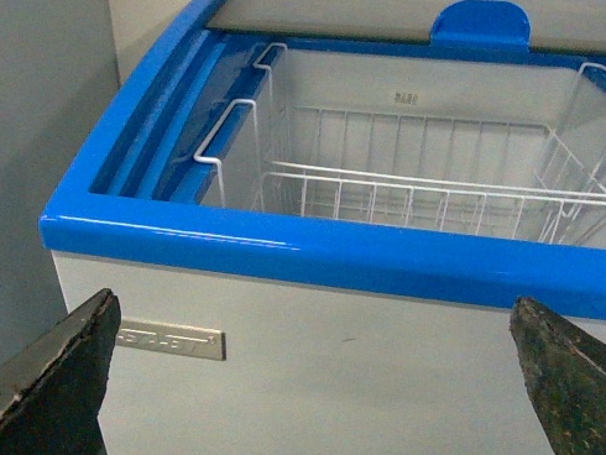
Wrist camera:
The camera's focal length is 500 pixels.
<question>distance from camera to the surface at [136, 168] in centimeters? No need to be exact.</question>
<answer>30 cm</answer>
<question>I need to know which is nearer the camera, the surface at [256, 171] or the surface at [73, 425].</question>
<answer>The surface at [73, 425]</answer>
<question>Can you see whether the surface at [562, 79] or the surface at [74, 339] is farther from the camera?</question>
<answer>The surface at [562, 79]</answer>
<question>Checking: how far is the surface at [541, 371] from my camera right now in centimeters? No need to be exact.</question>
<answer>9 cm</answer>
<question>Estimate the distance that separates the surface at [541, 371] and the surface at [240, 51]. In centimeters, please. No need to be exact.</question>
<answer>48 cm</answer>
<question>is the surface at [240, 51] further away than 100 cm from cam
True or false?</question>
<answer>False</answer>
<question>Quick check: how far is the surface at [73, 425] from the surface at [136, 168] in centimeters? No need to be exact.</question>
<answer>24 cm</answer>
